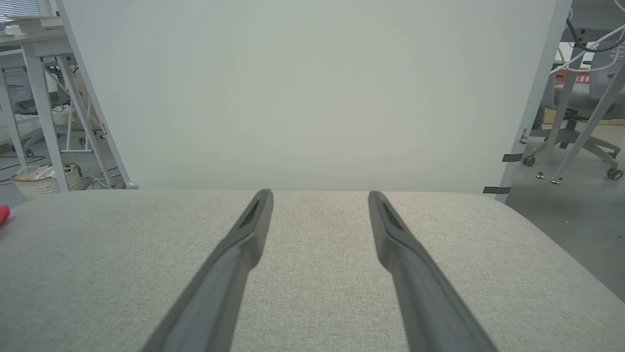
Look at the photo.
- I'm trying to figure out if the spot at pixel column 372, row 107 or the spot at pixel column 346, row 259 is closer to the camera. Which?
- The spot at pixel column 346, row 259
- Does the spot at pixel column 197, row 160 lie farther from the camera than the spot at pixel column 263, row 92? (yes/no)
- Yes
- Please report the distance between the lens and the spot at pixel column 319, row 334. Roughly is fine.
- About 228 mm
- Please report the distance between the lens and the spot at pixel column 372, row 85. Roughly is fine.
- About 554 mm
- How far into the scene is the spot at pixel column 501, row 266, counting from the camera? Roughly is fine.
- About 300 mm
